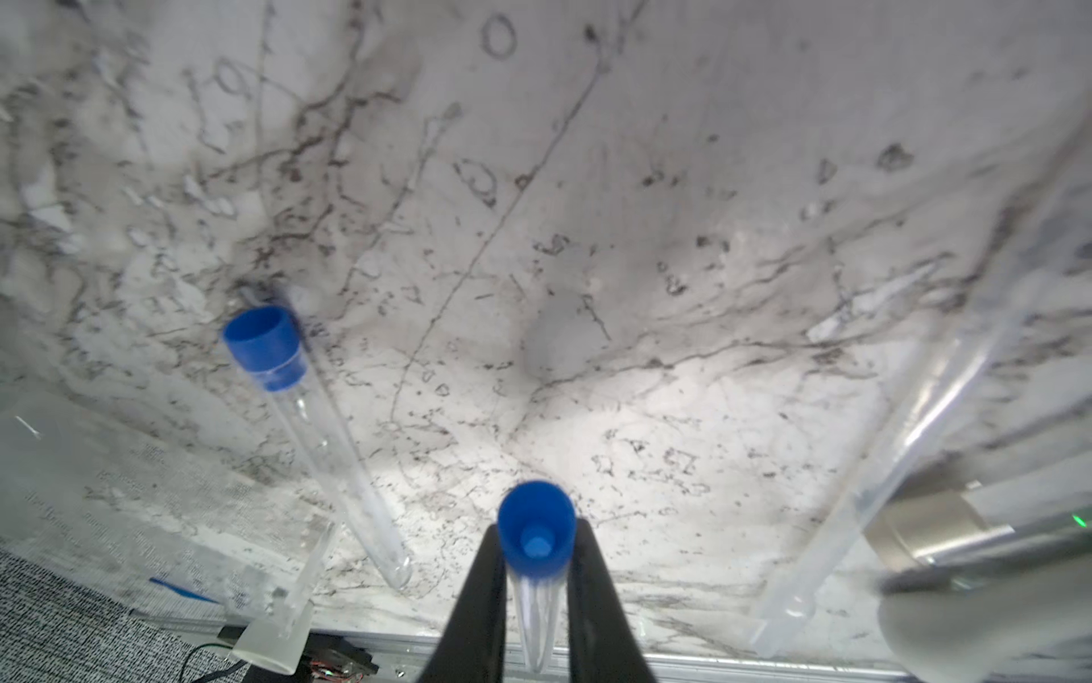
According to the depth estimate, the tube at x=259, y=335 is 10 centimetres from the camera.
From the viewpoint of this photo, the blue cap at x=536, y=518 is 8 centimetres away.
